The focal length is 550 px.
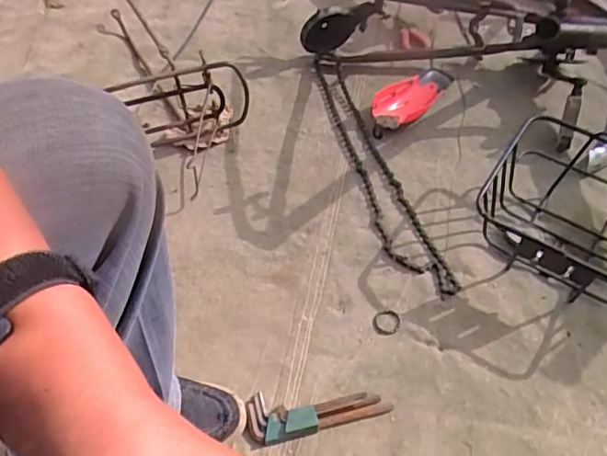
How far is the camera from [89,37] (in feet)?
3.733

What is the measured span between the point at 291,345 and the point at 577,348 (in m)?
0.380

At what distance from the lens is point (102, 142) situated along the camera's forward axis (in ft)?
1.099

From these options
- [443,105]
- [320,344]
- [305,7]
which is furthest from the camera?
[305,7]

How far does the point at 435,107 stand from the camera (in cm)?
94.0

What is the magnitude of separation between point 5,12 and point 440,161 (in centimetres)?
99.2

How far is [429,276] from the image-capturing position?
792 millimetres

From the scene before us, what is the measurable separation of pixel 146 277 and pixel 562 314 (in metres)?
0.578

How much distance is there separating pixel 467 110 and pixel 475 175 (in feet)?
0.483

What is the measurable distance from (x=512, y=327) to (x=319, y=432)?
0.298 meters

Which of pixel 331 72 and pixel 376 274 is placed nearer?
pixel 376 274

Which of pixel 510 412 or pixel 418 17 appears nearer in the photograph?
pixel 510 412

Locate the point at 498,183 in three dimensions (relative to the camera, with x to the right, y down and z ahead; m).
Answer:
(0.282, -0.065, 0.799)

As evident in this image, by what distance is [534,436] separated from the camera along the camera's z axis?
671 mm

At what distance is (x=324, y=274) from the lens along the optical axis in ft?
2.609

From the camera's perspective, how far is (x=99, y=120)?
1.113 feet

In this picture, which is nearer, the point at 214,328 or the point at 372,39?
the point at 214,328

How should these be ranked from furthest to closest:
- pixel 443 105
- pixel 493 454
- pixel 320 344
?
pixel 443 105 → pixel 320 344 → pixel 493 454

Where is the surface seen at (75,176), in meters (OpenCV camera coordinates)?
(-0.135, -0.031, 0.326)

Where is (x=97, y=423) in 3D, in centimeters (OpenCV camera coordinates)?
(-7.5, 7.1, 20.0)

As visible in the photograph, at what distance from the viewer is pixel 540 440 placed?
0.668 m

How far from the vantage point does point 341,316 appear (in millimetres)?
765

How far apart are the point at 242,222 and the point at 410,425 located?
1.267 feet
